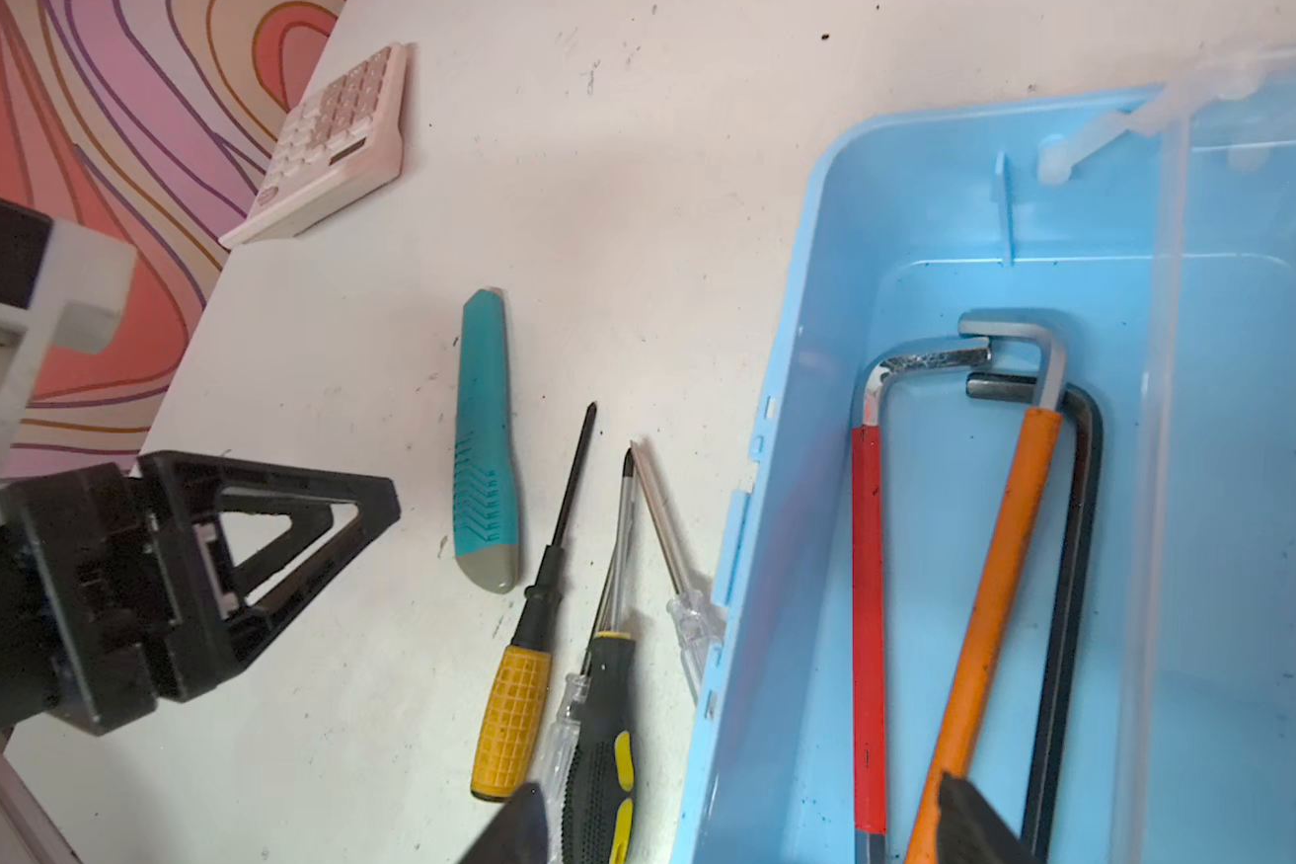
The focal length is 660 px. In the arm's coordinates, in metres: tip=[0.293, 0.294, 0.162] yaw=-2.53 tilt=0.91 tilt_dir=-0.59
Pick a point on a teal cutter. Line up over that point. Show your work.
Teal cutter: at (483, 444)
Where the gripper would land: (912, 754)
Error right in the picture ≈ -0.192 m
Error up in the picture ≈ 0.129 m
Picture right, in the arm's axes = (cos(yaw), sin(yaw)) = (cos(-2.53), sin(-2.53)) = (-0.819, -0.574)
Picture up, in the arm's axes = (-sin(yaw), cos(yaw)) = (0.574, -0.819)
Move = error right × picture right + error up × picture up = -0.192 × (-0.819, -0.574) + 0.129 × (0.574, -0.819) = (0.231, 0.005) m
New position = tip + move = (0.293, 0.294) + (0.231, 0.005) = (0.524, 0.299) m
Length of the move = √(0.231² + 0.005²) = 0.231 m
Lined up before the move (within 0.02 m)? 0.231 ≥ 0.02, so no
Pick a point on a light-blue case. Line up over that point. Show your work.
Light-blue case: at (845, 156)
Where the gripper would land: (912, 754)
Error right in the picture ≈ 0.009 m (measured parallel to the ground, though from here the point appears left of the landing spot)
Error up in the picture ≈ 0.171 m
Picture right, in the arm's axes = (cos(yaw), sin(yaw)) = (cos(-2.53), sin(-2.53)) = (-0.819, -0.574)
Picture up, in the arm's axes = (-sin(yaw), cos(yaw)) = (0.574, -0.819)
Move = error right × picture right + error up × picture up = 0.009 × (-0.819, -0.574) + 0.171 × (0.574, -0.819) = (0.091, -0.145) m
New position = tip + move = (0.293, 0.294) + (0.091, -0.145) = (0.384, 0.149) m
Length of the move = √(0.091² + (-0.145)²) = 0.171 m
Lined up before the move (within 0.02 m)? 0.171 ≥ 0.02, so no
